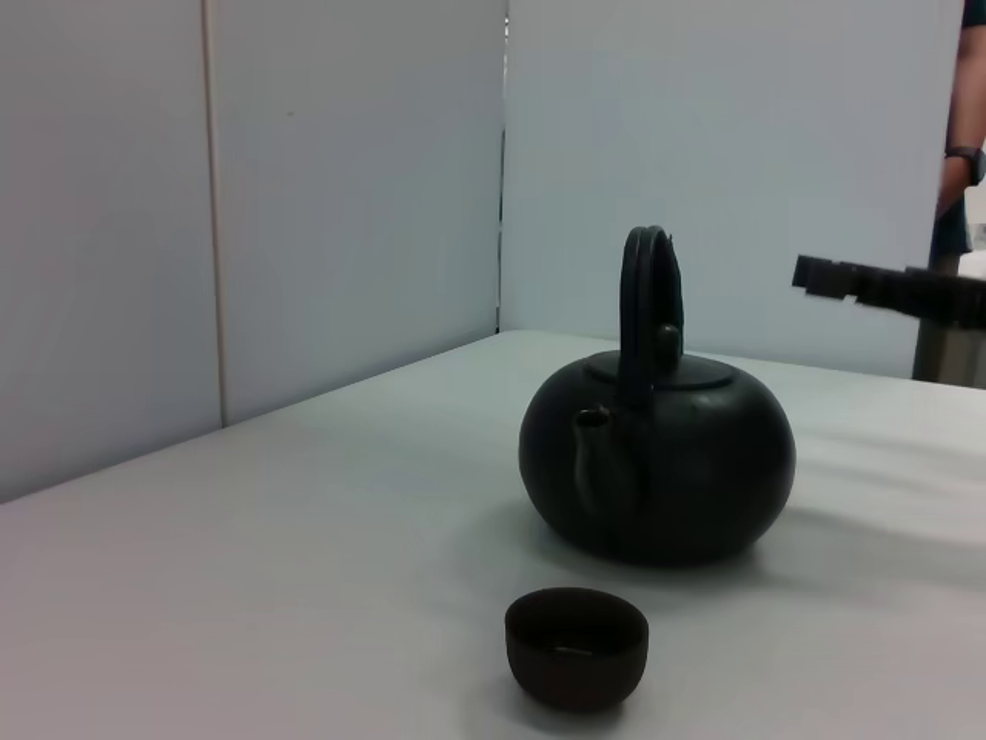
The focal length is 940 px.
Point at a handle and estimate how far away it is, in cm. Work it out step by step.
Position in the image: (652, 315)
Opposite edges: (649, 397), (653, 227)
Size in pixels = √((653 - 649)² + (397 - 227)²) = 170 px
True size ≈ 8.2 cm
Distance from the camera = focal length · true size / size in pixels = 940 · 8.2 / 170 = 45.3 cm
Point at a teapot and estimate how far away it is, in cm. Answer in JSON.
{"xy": [658, 447], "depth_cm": 41.2}
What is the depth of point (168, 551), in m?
0.459
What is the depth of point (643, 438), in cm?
41.3
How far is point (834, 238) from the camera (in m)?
0.841
